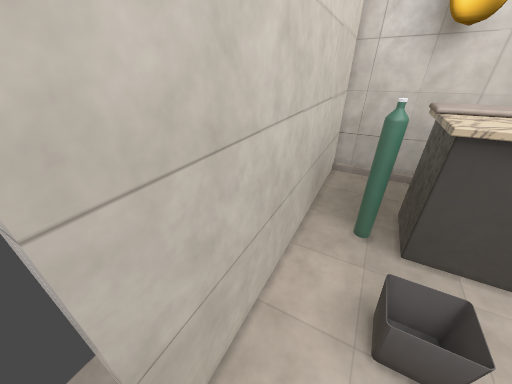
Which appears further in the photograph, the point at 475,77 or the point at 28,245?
the point at 475,77

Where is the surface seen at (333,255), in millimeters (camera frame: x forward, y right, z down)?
(1425, 523, 429)

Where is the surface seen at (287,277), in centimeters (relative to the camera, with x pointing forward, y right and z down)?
(127.6, 19.0, 51.7)

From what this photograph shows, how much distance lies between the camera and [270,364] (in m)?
0.897

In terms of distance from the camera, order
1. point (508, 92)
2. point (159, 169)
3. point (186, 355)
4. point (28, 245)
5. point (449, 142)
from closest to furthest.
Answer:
point (28, 245)
point (159, 169)
point (186, 355)
point (449, 142)
point (508, 92)

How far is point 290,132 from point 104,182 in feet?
2.759

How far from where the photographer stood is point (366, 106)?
89.06 inches

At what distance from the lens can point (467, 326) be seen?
81.8cm

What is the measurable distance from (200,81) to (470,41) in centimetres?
247.4

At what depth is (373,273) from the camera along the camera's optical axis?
51.04 inches

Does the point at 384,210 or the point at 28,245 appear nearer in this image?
the point at 28,245

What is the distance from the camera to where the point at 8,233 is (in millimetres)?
260

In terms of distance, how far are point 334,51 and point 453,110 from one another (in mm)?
788

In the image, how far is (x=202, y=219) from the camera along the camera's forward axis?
1.854 feet

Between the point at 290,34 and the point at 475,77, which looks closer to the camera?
the point at 290,34

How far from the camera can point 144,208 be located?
1.311ft

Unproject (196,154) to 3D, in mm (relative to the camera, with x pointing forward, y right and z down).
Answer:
(488, -138, -87)

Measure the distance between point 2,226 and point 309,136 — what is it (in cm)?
132.5

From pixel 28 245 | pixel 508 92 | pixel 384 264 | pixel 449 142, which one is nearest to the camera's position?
pixel 28 245

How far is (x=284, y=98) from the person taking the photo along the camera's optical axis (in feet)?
2.814

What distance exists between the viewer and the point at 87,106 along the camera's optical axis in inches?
11.21

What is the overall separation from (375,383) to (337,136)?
7.195ft

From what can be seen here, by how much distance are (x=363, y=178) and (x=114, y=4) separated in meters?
2.594
